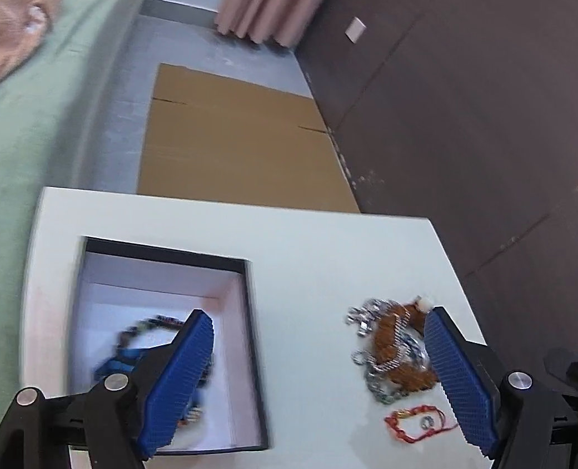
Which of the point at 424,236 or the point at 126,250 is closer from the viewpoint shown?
the point at 126,250

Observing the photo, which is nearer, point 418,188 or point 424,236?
point 424,236

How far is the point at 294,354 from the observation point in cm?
25.1

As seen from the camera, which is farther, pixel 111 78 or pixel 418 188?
pixel 418 188

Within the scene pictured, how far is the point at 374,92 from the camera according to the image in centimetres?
105.5

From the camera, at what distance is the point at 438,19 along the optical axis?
0.805 metres

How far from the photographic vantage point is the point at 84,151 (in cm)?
48.6

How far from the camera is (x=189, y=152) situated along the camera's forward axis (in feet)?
3.048

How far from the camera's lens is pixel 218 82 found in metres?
1.182

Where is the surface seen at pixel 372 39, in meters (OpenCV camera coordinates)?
(0.291, -0.709, 1.073)

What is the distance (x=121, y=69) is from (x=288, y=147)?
0.673 m

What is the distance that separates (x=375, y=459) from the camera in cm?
22.1

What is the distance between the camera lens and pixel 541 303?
0.556 meters

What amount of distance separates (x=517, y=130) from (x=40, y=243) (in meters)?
0.841

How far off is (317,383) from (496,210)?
25.17 inches

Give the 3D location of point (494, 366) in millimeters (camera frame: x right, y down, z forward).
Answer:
(50, 33, 69)

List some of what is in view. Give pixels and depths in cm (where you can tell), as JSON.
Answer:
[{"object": "dark panelled wall", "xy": [539, 91], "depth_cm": 55.6}, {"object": "brown bead bracelet", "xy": [392, 341]}, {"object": "black box", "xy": [249, 346], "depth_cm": 18.6}, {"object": "red cord bracelet", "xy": [420, 427]}]

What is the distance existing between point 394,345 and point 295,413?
0.328ft
